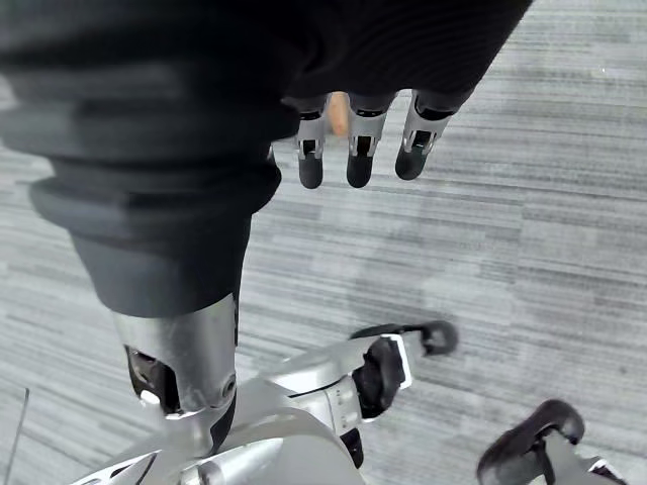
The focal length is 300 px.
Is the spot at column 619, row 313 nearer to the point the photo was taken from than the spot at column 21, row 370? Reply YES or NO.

YES

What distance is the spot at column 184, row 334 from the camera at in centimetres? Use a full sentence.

The photo places the spot at column 184, row 334 at a depth of 6.9 centimetres.

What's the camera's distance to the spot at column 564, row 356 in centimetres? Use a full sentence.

The spot at column 564, row 356 sits 49.6 centimetres from the camera.

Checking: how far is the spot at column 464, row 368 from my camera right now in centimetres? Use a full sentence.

Seen from the camera, the spot at column 464, row 368 lies at a depth of 53.0 centimetres.

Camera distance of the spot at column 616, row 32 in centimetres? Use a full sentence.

From the lens, the spot at column 616, row 32 is about 56.6 centimetres away.

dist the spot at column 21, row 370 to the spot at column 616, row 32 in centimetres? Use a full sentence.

The distance separating the spot at column 21, row 370 and the spot at column 616, row 32 is roughly 154.9 centimetres.

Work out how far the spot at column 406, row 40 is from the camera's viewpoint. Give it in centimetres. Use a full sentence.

From where the picture was taken, the spot at column 406, row 40 is about 6.3 centimetres away.

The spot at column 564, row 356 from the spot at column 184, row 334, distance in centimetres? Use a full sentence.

The distance from the spot at column 564, row 356 to the spot at column 184, row 334 is 63.1 centimetres.

